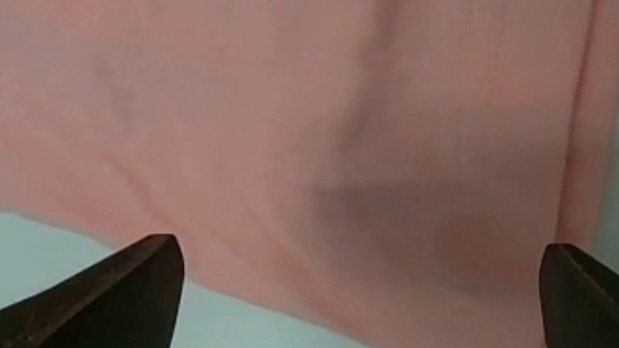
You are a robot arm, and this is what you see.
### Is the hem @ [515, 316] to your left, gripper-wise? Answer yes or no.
No

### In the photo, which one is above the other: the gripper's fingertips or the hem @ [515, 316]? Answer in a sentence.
In the photo, the gripper's fingertips are above the hem @ [515, 316].

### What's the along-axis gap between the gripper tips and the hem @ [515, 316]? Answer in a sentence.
Along the gripper's pointing direction, the hem @ [515, 316] lies ahead of the fingertips by 1.4 centimetres.

